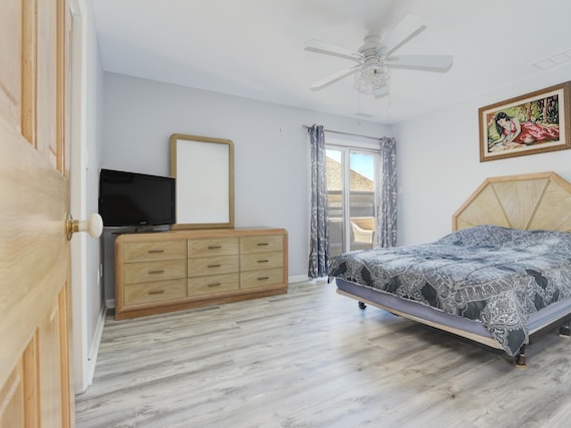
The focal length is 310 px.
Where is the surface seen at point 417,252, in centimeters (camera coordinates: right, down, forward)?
(134, 38, 314)

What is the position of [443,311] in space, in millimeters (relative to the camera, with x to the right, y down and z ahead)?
(1108, 684, 2180)

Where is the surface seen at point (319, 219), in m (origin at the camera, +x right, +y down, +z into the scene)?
(0.50, 0.07, 4.57)

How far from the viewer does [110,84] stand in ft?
11.3

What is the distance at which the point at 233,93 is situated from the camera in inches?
159

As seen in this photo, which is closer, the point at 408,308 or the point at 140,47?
the point at 408,308

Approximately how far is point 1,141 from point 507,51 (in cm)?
389

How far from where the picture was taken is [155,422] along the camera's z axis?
157 centimetres

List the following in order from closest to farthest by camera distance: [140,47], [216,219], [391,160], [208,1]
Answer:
1. [208,1]
2. [140,47]
3. [216,219]
4. [391,160]

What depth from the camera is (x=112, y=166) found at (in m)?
3.43

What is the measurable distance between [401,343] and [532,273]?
3.46 feet

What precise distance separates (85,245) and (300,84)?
287 cm

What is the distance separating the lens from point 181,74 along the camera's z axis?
138 inches

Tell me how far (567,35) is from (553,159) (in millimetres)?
1321

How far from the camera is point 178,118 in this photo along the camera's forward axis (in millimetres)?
3764

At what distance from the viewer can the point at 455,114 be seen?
4445 millimetres

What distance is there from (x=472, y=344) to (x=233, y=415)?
184 centimetres

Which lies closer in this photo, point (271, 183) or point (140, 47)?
point (140, 47)

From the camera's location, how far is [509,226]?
3.76 m

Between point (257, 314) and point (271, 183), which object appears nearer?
point (257, 314)

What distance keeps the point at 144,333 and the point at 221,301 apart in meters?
0.95

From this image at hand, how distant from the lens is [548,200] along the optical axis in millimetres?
3400

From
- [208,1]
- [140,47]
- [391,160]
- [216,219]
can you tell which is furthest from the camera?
[391,160]
